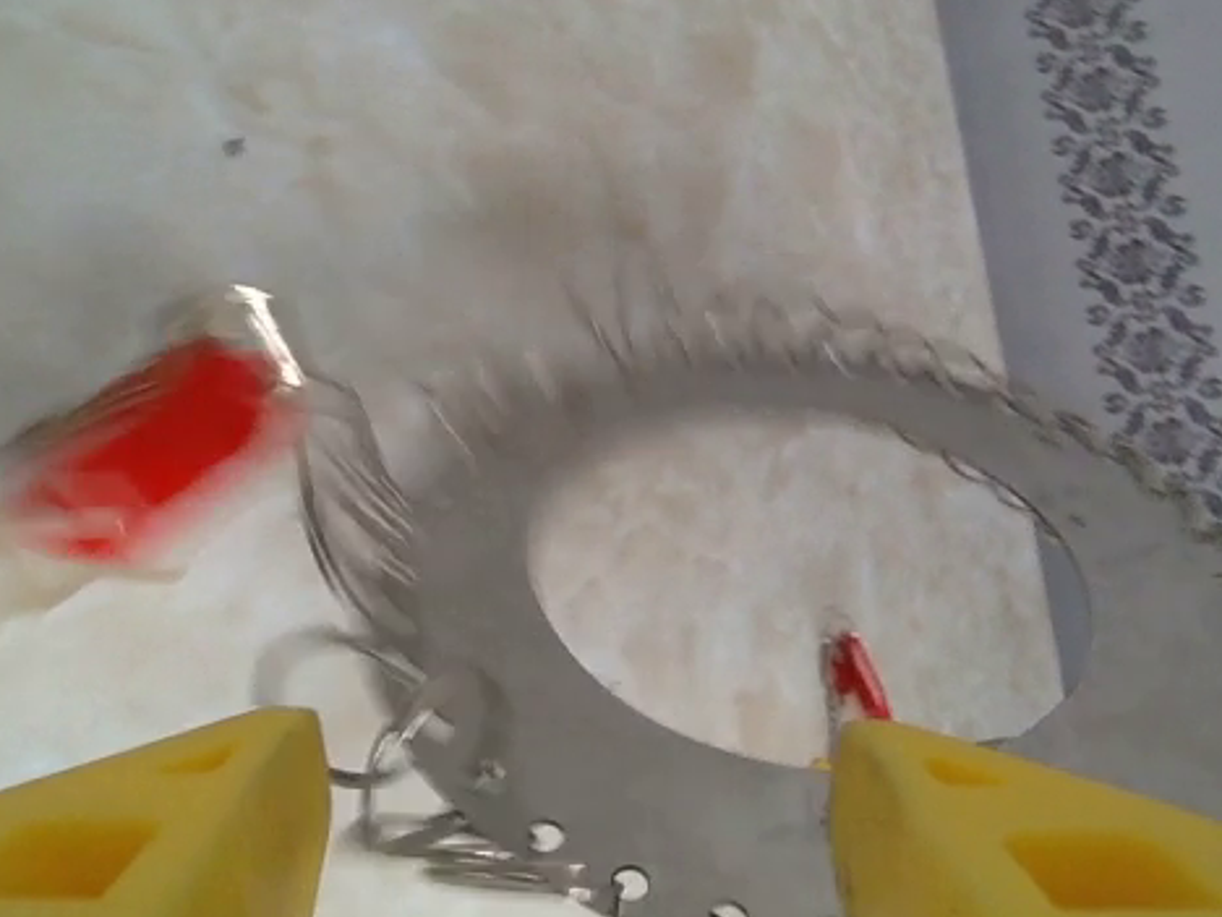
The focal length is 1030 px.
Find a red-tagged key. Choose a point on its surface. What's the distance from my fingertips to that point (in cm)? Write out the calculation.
Where the fingertips would meet: at (581, 765), depth ≈ 9.4 cm
Red-tagged key: at (116, 471), depth ≈ 18.1 cm
Ahead = object depth - fingertip depth = 18.1 - 9.4 = 8.7 cm
Right of the fingertips ≈ -8.2 cm
Down from the fingertips ≈ -2.0 cm
Straight-line distance = √(ahead² + right² + down²) = √(8.7² + (-8.2)² + (-2.0)²) = 12.1 cm
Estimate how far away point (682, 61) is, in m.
0.40
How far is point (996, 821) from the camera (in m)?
0.07
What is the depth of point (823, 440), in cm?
43.7
